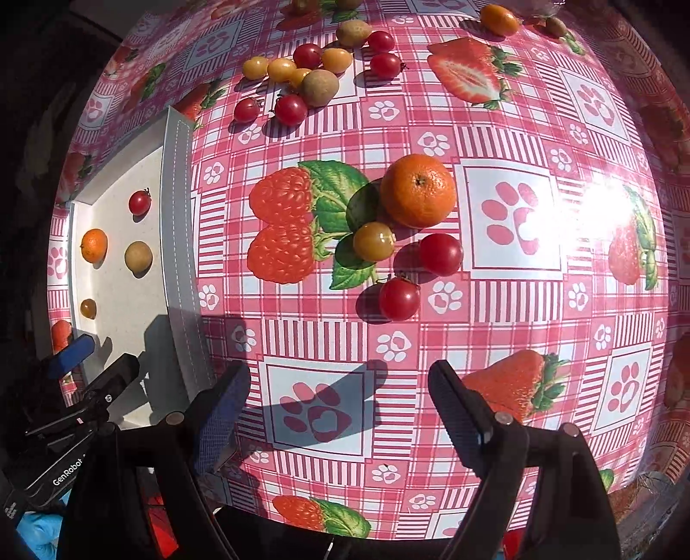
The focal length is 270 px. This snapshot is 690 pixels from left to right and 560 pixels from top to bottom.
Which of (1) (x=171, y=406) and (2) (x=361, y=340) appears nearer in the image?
(2) (x=361, y=340)

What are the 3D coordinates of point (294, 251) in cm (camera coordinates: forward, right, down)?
(16.0, -2.7, -2.6)

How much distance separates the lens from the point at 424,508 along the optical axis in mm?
144

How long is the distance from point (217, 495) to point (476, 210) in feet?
1.06

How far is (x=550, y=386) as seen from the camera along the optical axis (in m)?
0.12

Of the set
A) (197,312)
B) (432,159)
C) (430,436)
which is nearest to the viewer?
(432,159)

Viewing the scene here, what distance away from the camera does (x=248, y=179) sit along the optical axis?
0.545 feet

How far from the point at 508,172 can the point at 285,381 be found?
0.20m

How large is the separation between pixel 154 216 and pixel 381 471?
0.27 metres

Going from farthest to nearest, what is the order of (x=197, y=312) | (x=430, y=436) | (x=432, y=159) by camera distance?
(x=197, y=312), (x=430, y=436), (x=432, y=159)

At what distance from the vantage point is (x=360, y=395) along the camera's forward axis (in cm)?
15.4

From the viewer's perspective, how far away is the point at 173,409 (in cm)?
19.0

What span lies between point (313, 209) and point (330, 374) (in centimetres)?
10.1

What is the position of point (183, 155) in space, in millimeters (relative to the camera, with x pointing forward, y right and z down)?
(165, -124, -111)

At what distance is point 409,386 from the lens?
14.7 cm

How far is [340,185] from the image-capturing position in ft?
0.50

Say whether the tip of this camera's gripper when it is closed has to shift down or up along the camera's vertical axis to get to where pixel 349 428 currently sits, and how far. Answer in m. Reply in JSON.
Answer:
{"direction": "down", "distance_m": 0.050}

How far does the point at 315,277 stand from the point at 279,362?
2.39 inches

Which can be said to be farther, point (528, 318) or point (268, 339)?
point (268, 339)

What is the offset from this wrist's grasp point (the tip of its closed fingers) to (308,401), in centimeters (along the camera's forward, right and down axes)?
(3.2, -2.0, 3.3)

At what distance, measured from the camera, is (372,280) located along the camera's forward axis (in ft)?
0.49

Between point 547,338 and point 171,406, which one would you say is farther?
point 171,406

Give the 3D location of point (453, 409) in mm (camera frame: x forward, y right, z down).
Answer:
(82, 41, 41)

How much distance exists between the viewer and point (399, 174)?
4.52 inches

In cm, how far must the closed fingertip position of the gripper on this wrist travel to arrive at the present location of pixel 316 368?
3.5

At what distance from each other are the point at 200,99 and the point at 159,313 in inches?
8.04

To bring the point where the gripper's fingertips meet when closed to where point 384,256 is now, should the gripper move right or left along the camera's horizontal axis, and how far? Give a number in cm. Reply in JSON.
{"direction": "right", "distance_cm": 2.2}
